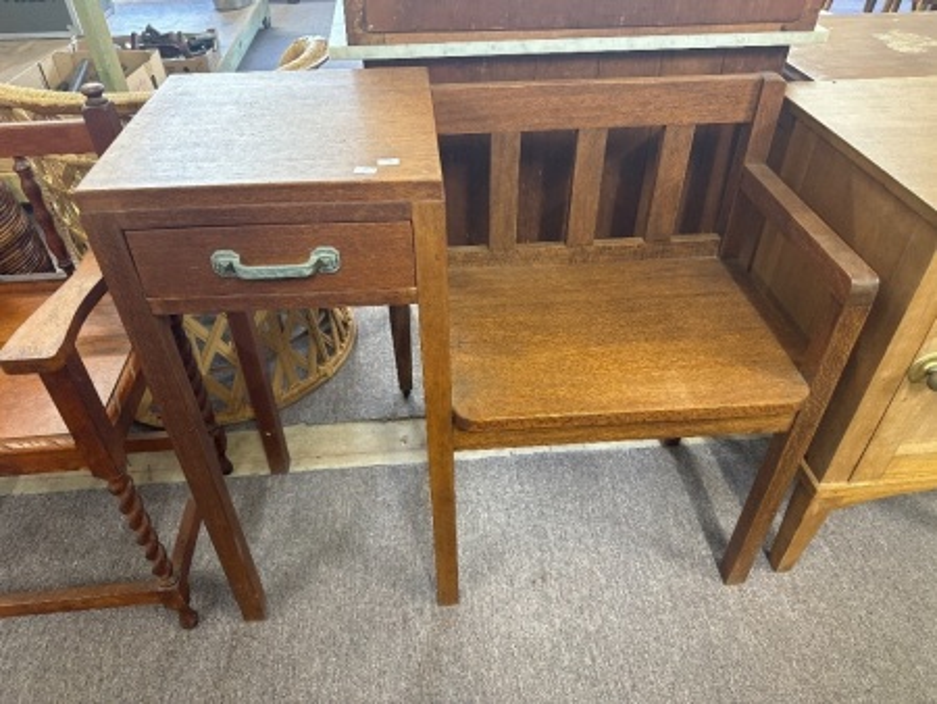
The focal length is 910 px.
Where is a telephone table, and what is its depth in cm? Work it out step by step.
Position in the image: (273, 240)
Edges: (261, 615), (265, 73)
Apparent size = sqrt((265 - 261)**2 + (615 - 73)**2) = 542 px
True size ~ 64.9 cm
Distance = focal length * true size / apparent size = 910 * 64.9 / 542 = 109.0 cm
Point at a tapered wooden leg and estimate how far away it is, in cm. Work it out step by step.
Position in the image: (438, 390)
Edges: (429, 203), (450, 602)
Apparent size = sqrt((450 - 429)**2 + (602 - 203)**2) = 400 px
True size ~ 52.7 cm
Distance = focal length * true size / apparent size = 910 * 52.7 / 400 = 119.9 cm
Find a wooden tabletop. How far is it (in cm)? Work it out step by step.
Position in the image: (273, 140)
Edges: (98, 161), (432, 128)
Apparent size = sqrt((432 - 98)**2 + (161 - 128)**2) = 336 px
True size ~ 41.0 cm
Distance = focal length * true size / apparent size = 910 * 41.0 / 336 = 111.0 cm
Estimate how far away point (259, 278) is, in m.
1.082
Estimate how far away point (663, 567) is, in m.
1.621
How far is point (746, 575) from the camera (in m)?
1.586
